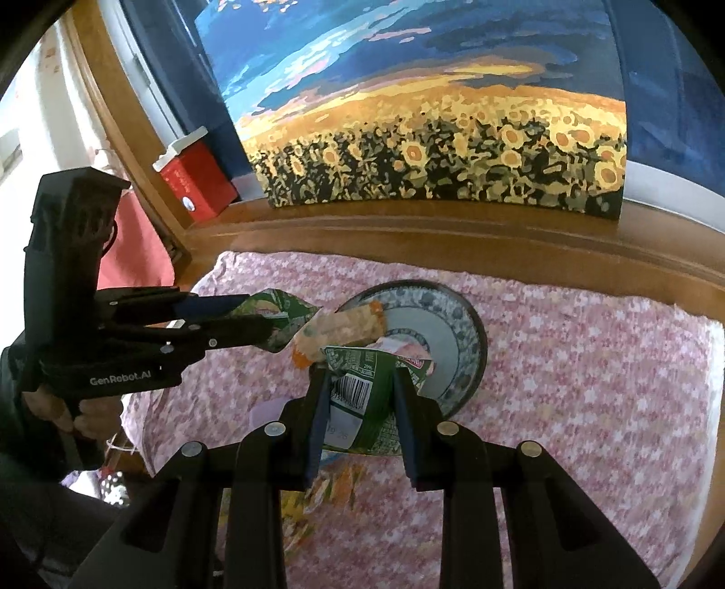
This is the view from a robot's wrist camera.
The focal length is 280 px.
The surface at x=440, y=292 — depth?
0.288 meters
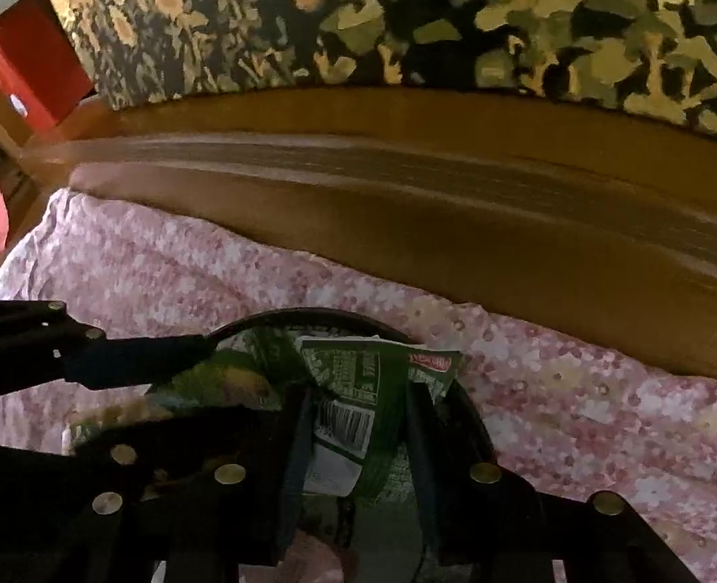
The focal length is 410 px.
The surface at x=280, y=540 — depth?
0.068 meters
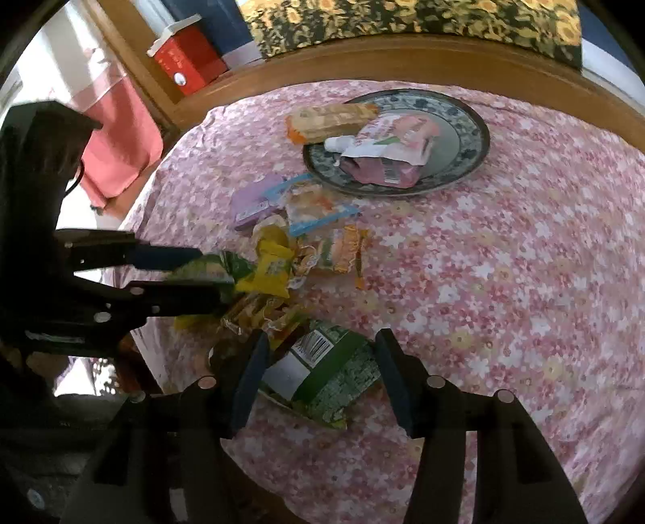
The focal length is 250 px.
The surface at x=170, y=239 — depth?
0.249 meters
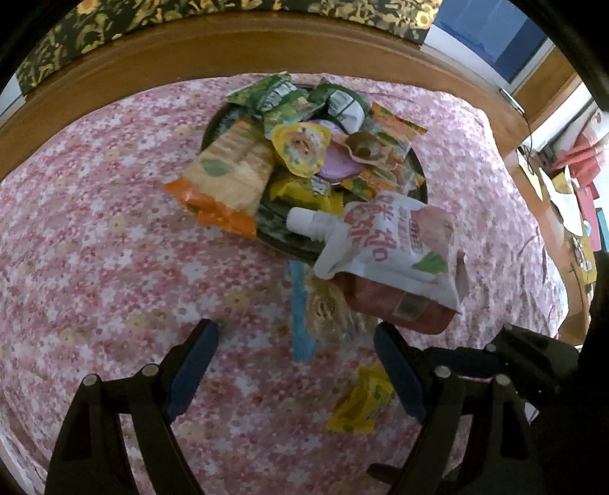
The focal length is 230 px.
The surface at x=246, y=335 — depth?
0.118 meters
